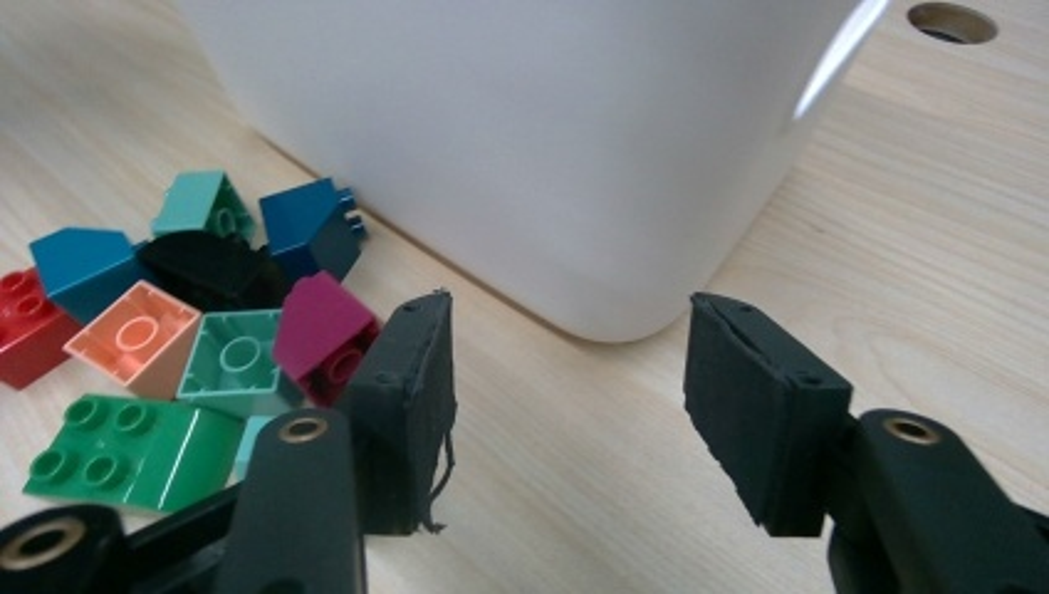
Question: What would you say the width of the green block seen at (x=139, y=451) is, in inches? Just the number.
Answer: 1.2

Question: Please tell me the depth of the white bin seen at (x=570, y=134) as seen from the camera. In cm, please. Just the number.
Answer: 12.7

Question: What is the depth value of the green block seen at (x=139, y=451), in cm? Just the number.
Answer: 16.1

